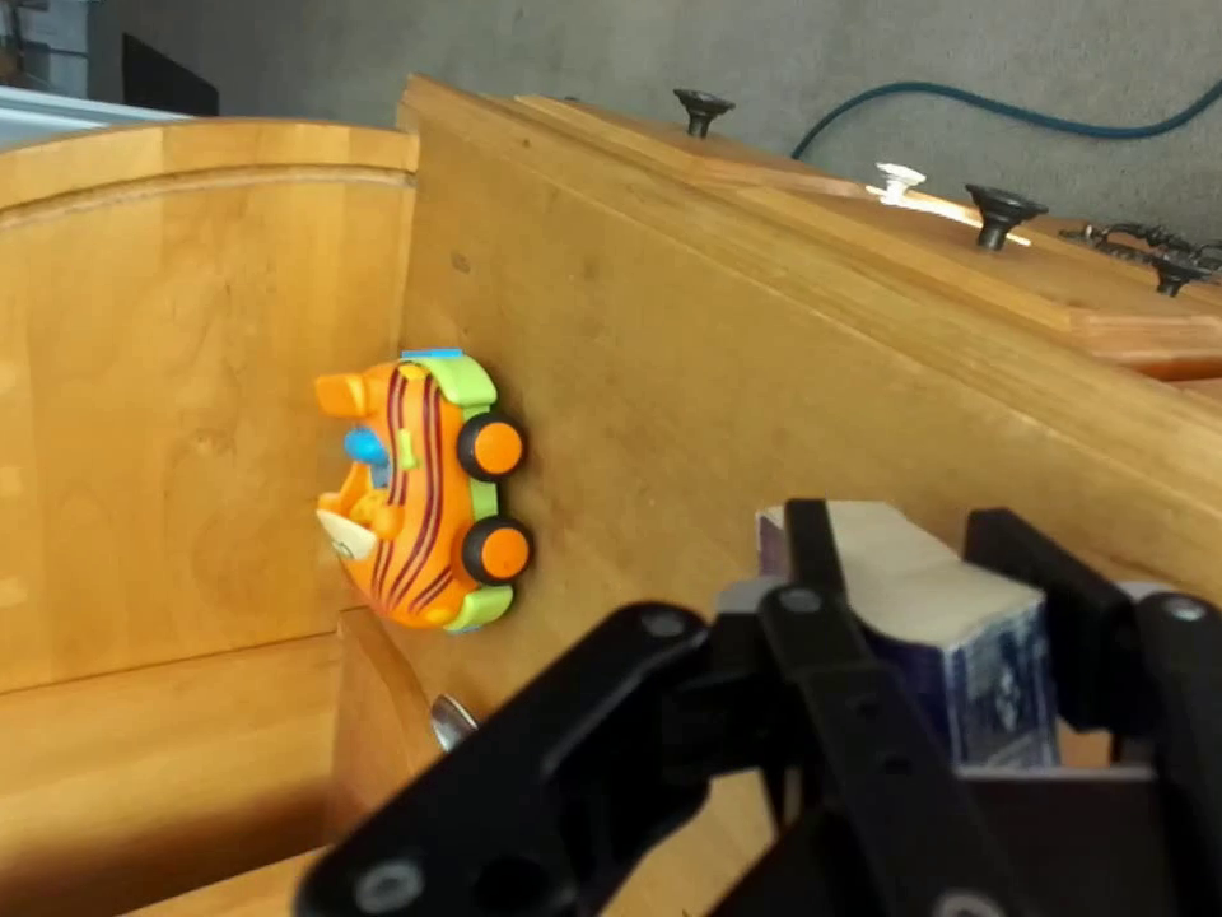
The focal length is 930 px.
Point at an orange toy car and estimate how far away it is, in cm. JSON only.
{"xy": [428, 503], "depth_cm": 37.6}
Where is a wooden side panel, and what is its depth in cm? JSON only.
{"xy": [162, 420], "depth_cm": 43.1}
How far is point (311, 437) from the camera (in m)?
0.479
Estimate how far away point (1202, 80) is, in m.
0.882
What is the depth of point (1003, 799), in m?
0.092
